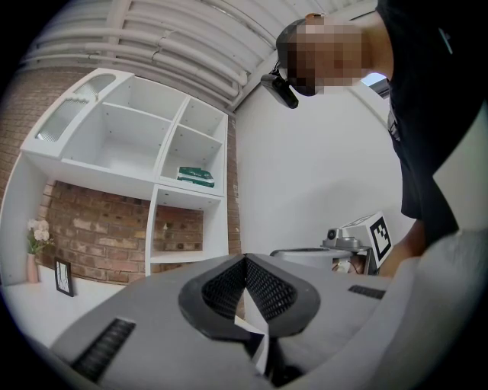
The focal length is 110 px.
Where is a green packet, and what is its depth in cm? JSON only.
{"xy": [195, 177], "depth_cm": 47.7}
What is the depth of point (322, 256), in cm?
11.2
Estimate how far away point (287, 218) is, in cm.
62.0
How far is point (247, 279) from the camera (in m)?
0.097
